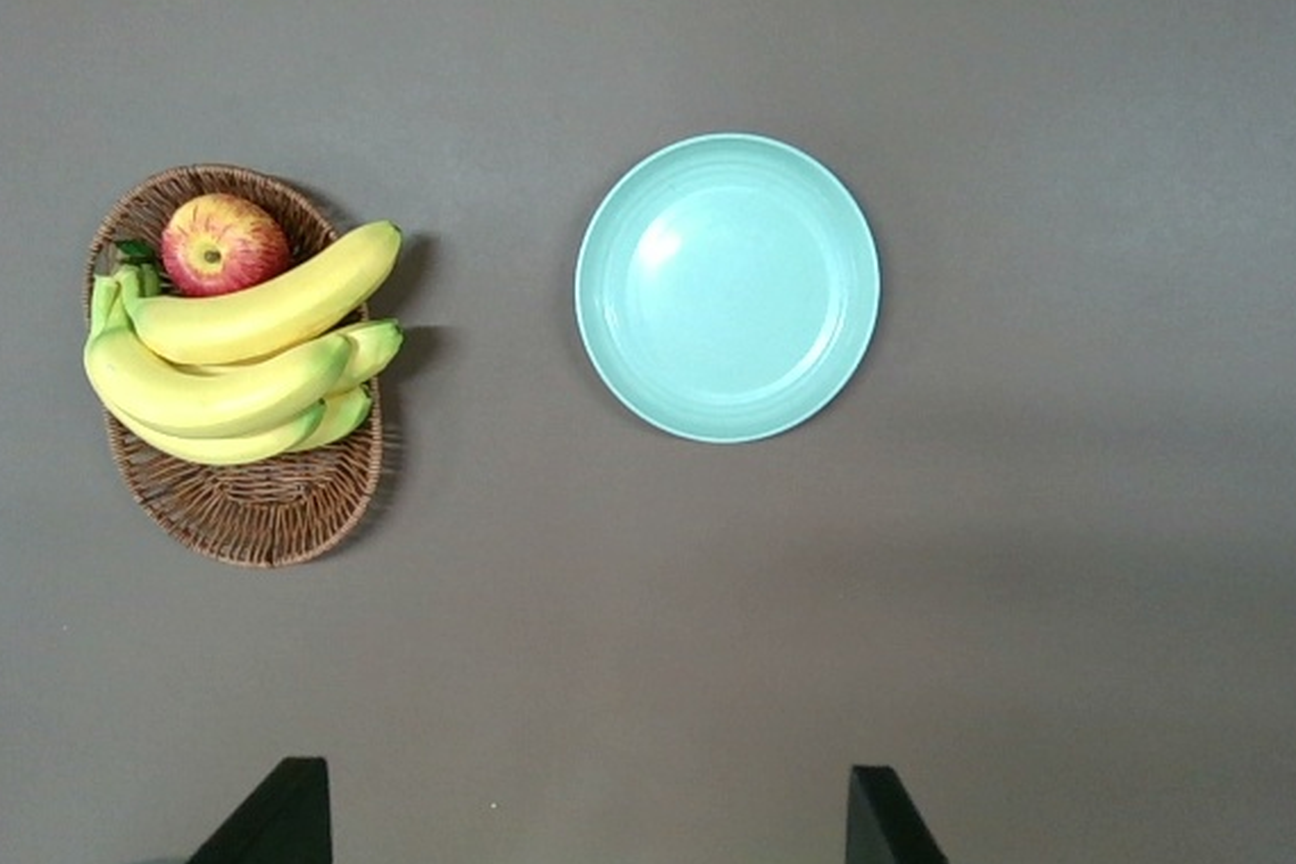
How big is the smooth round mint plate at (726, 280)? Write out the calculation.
True size ~ 19.8 cm
Edge pixels: (727, 135), (727, 442)
Size in pixels = 442 - 135 = 307 px
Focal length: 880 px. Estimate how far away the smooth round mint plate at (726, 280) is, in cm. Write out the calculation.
Distance from the camera = focal length * true size / size in pixels = 880 * 19.8 / 307 = 56.8 cm
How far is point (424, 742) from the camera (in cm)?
70.2
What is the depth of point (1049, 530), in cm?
61.9
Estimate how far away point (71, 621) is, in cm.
70.3
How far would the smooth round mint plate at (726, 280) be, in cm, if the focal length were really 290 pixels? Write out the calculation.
Distance from the camera = focal length * true size / size in pixels = 290 * 19.8 / 307 = 18.7 cm
